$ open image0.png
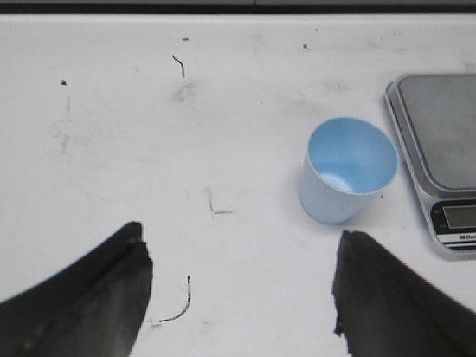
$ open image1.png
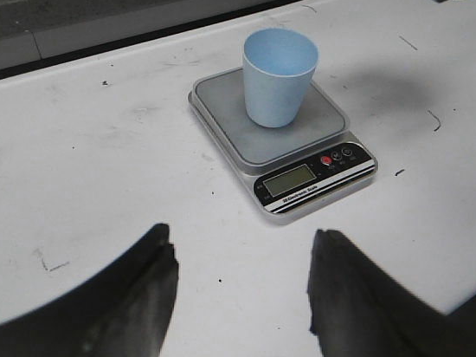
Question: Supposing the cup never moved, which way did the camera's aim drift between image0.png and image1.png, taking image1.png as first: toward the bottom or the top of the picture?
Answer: the top

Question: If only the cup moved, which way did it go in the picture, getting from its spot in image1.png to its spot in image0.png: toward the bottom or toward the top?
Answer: toward the bottom

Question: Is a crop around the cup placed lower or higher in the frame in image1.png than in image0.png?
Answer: higher

